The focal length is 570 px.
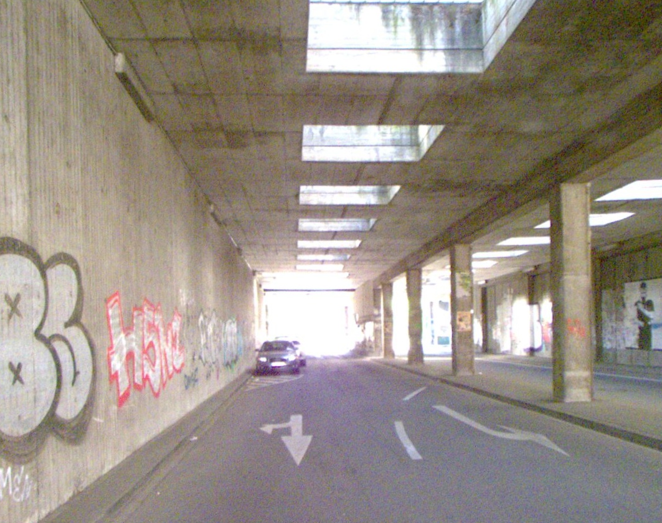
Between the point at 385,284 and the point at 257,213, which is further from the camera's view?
the point at 385,284

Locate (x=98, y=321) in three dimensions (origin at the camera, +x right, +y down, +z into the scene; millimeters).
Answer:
(-2562, 658, 6007)

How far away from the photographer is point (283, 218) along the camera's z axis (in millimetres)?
16191

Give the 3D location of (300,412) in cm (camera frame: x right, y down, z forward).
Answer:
(-71, 325, 1179)

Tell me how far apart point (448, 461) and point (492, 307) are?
3342cm

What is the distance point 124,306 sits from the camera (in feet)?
22.7

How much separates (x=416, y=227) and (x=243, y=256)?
26.3ft

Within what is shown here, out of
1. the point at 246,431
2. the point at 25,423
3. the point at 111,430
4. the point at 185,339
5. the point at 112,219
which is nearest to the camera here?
the point at 25,423

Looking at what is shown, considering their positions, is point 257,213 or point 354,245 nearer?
point 257,213

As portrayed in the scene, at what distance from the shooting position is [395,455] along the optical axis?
7.48 meters

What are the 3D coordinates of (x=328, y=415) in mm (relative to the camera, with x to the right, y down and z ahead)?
(-110, 3182, 11363)

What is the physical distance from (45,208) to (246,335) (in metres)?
19.9

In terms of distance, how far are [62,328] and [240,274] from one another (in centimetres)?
1760

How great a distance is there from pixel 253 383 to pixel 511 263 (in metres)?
16.1

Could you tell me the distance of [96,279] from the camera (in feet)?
19.9

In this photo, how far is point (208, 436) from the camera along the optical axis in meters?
9.37

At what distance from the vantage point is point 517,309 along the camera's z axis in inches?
1372

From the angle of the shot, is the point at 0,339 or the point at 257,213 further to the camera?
the point at 257,213

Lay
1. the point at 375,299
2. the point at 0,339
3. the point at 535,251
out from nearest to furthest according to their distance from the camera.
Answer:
the point at 0,339
the point at 535,251
the point at 375,299

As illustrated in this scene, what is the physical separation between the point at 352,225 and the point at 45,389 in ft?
49.0

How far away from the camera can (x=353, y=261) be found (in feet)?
86.4

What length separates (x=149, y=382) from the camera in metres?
7.85

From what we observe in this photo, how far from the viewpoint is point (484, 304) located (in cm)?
4050
